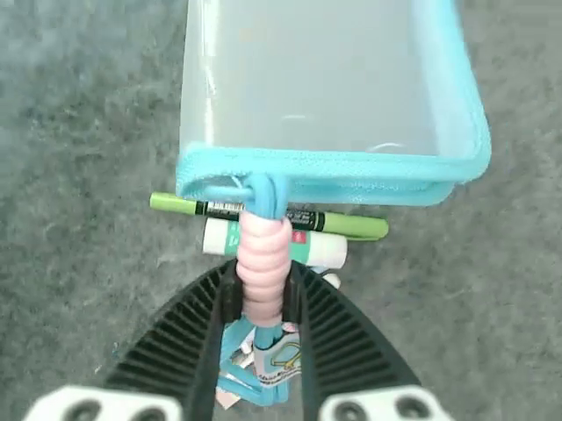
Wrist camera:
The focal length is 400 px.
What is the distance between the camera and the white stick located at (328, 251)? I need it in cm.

24.0

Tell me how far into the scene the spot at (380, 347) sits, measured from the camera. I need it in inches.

3.6

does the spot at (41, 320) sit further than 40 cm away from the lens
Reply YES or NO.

NO

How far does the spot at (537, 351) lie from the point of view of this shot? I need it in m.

0.275

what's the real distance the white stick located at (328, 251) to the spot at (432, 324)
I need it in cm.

9.0

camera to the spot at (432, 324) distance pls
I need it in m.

0.264

